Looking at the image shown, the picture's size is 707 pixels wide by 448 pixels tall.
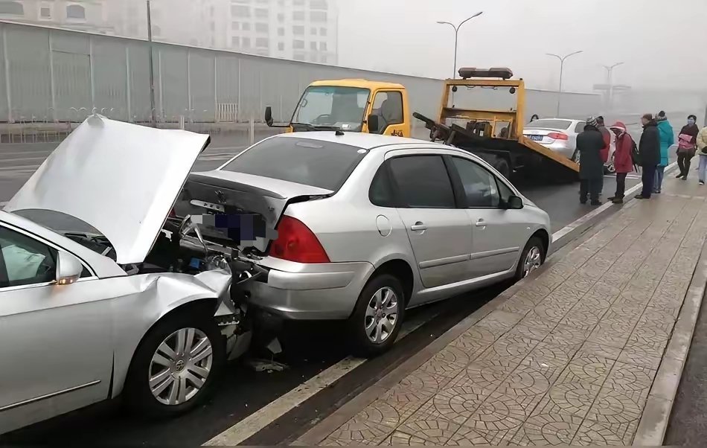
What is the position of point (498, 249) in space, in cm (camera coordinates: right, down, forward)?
(137, 24, 590)

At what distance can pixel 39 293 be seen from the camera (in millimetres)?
2938

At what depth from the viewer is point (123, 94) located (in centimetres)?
3231

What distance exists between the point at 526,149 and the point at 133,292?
39.2ft

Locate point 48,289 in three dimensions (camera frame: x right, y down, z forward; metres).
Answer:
(-1.44, 0.31, 2.97)

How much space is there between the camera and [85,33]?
3088cm

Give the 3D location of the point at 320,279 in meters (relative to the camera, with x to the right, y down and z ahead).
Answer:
(-0.22, 0.37, 4.14)

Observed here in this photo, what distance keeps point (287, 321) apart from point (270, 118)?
770cm

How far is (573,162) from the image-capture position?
15.6 metres

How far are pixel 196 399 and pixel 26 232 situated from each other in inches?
53.1

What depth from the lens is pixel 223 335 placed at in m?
3.89

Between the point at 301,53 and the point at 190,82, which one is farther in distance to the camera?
the point at 301,53

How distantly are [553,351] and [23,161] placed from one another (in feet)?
55.7

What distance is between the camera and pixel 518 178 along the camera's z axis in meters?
15.7

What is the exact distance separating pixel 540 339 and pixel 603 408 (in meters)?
1.12

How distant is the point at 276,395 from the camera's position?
4008 mm

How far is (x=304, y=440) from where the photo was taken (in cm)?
321

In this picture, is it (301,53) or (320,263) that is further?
(301,53)

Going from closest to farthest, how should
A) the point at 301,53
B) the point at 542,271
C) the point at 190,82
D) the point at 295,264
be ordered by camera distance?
the point at 295,264
the point at 542,271
the point at 190,82
the point at 301,53

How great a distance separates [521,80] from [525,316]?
9.42 m

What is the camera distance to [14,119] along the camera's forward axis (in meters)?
26.5

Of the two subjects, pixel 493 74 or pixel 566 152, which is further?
pixel 566 152

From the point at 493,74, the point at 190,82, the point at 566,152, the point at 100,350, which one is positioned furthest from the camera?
the point at 190,82
